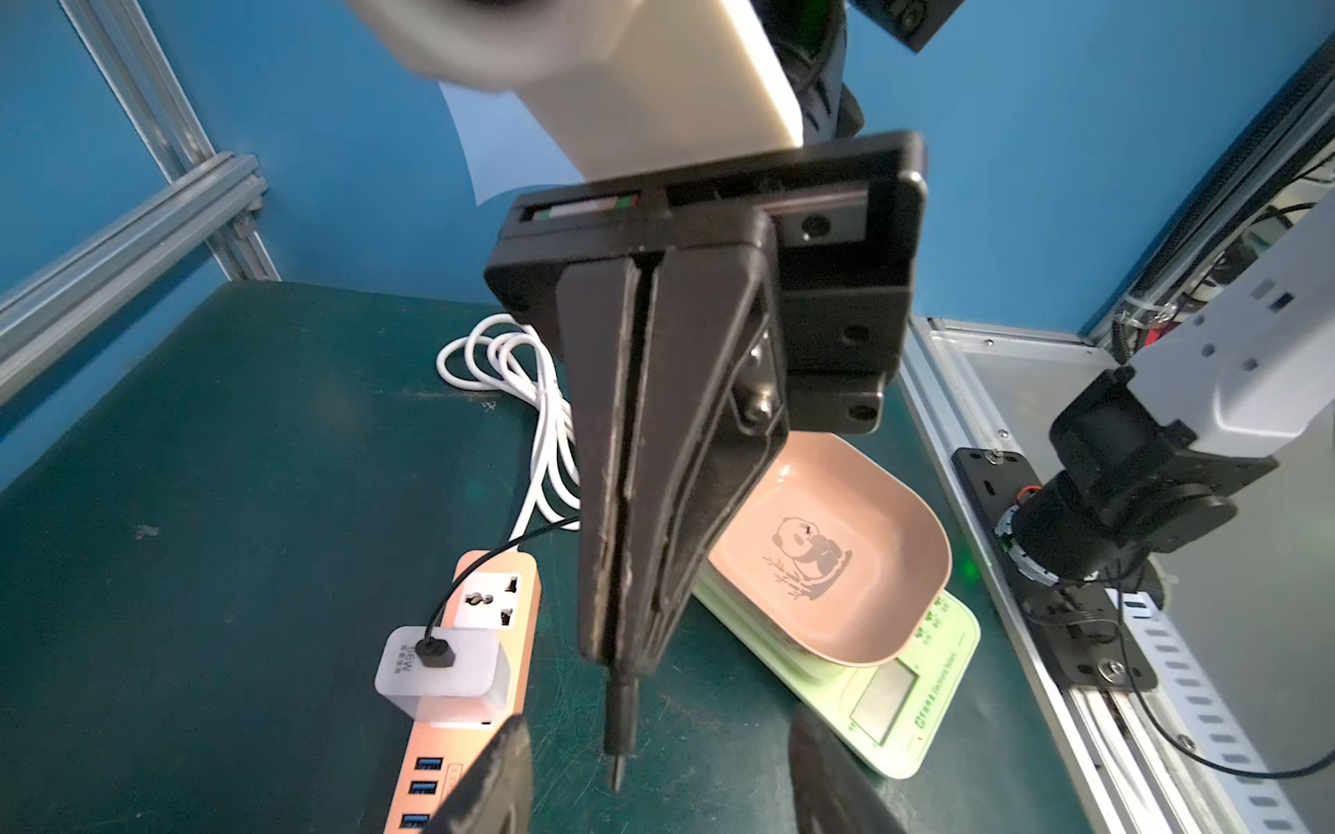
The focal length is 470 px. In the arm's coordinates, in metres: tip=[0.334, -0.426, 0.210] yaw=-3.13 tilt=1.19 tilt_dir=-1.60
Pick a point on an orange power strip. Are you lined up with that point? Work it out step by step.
Orange power strip: at (442, 751)
Going straight down, the gripper lands at: (627, 821)
Offset right in the picture ≈ -0.092 m
Offset up in the picture ≈ 0.024 m
Picture right, in the arm's axes = (cos(yaw), sin(yaw)) = (cos(-3.13), sin(-3.13)) = (-1.000, -0.012)
Picture up, in the arm's axes = (-sin(yaw), cos(yaw)) = (0.012, -1.000)
Move = offset right · picture right + offset up · picture up = -0.092 · (-1.000, -0.012) + 0.024 · (0.012, -1.000) = (0.092, -0.023) m
New position = tip + move = (0.334, -0.426) + (0.092, -0.023) = (0.426, -0.449) m
Distance to move = √(0.092² + (-0.023)²) = 0.095 m
Lined up (within 0.02 m)? 0.095 ≥ 0.02, so no
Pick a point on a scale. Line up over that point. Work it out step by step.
Scale: at (883, 705)
Going straight down, the gripper lands at: (627, 821)
Offset right in the picture ≈ 0.148 m
Offset up in the picture ≈ 0.051 m
Picture right, in the arm's axes = (cos(yaw), sin(yaw)) = (cos(-3.13), sin(-3.13)) = (-1.000, -0.012)
Picture up, in the arm's axes = (-sin(yaw), cos(yaw)) = (0.012, -1.000)
Move = offset right · picture right + offset up · picture up = 0.148 · (-1.000, -0.012) + 0.051 · (0.012, -1.000) = (-0.147, -0.053) m
New position = tip + move = (0.334, -0.426) + (-0.147, -0.053) = (0.187, -0.479) m
Distance to move = √((-0.147)² + (-0.053)²) = 0.156 m
Lined up before moving (within 0.02 m)? 0.156 ≥ 0.02, so no
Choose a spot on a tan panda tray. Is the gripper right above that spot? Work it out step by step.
Tan panda tray: at (831, 548)
Going straight down, the gripper lands at: (627, 821)
Offset right in the picture ≈ 0.131 m
Offset up in the picture ≈ 0.135 m
Picture right, in the arm's axes = (cos(yaw), sin(yaw)) = (cos(-3.13), sin(-3.13)) = (-1.000, -0.012)
Picture up, in the arm's axes = (-sin(yaw), cos(yaw)) = (0.012, -1.000)
Move = offset right · picture right + offset up · picture up = 0.131 · (-1.000, -0.012) + 0.135 · (0.012, -1.000) = (-0.129, -0.137) m
New position = tip + move = (0.334, -0.426) + (-0.129, -0.137) = (0.205, -0.563) m
Distance to move = √((-0.129)² + (-0.137)²) = 0.188 m
Lined up (within 0.02 m)? 0.188 ≥ 0.02, so no
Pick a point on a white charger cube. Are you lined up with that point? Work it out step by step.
White charger cube: at (456, 693)
Going straight down, the gripper lands at: (627, 821)
Offset right in the picture ≈ -0.077 m
Offset up in the picture ≈ 0.035 m
Picture right, in the arm's axes = (cos(yaw), sin(yaw)) = (cos(-3.13), sin(-3.13)) = (-1.000, -0.012)
Picture up, in the arm's axes = (-sin(yaw), cos(yaw)) = (0.012, -1.000)
Move = offset right · picture right + offset up · picture up = -0.077 · (-1.000, -0.012) + 0.035 · (0.012, -1.000) = (0.077, -0.034) m
New position = tip + move = (0.334, -0.426) + (0.077, -0.034) = (0.411, -0.460) m
Distance to move = √(0.077² + (-0.034)²) = 0.084 m
Lined up (within 0.02 m)? 0.084 ≥ 0.02, so no
